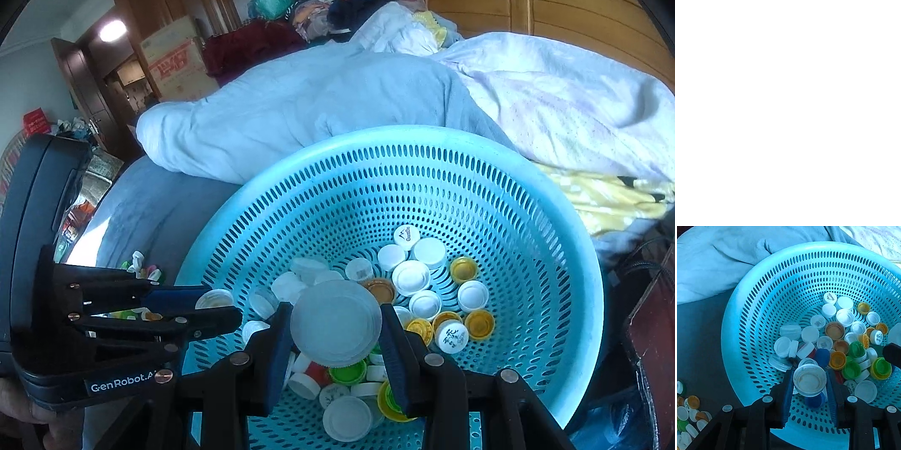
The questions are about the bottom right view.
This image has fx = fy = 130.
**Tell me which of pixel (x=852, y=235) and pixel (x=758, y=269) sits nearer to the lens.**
Pixel (x=758, y=269).

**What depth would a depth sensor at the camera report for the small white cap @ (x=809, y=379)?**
11.2 cm.

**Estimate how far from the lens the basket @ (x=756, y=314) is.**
21.9 cm.

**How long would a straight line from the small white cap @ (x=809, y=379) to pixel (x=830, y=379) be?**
2.0 cm.

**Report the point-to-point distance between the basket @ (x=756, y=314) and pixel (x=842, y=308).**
17.8 cm.

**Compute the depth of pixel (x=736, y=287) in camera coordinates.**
19.0 cm.

